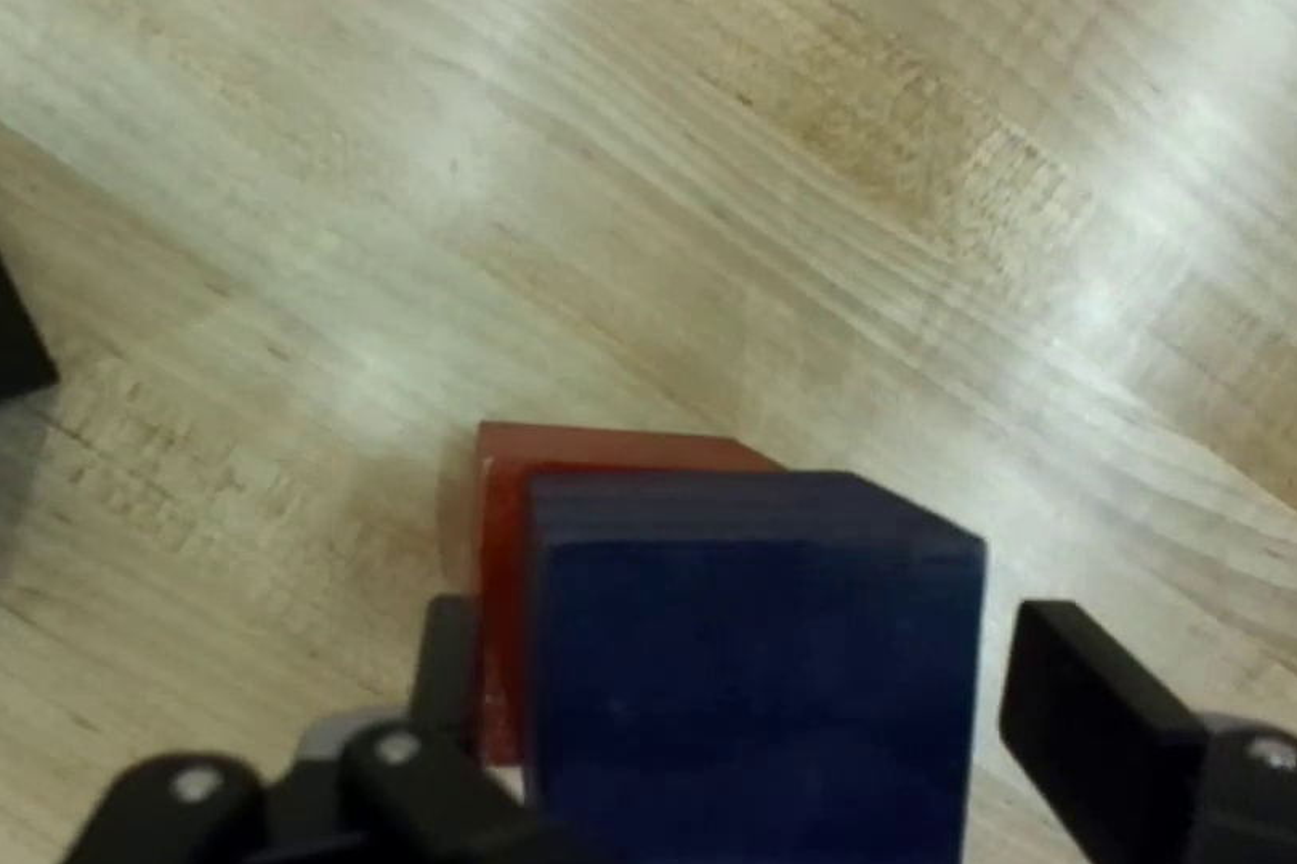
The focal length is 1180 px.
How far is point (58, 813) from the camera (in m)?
0.246
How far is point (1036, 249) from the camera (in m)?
0.232
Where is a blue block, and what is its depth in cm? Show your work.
Position in the image: (754, 600)
Endpoints: (531, 694), (972, 699)
Size in the image = √((972 − 531)² + (699 − 694)²) = 441 px
Physical size ≈ 5.3 cm
Depth = focal length × physical size / size in the image = 1180 × 5.3 / 441 = 14.2 cm
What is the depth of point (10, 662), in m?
0.240
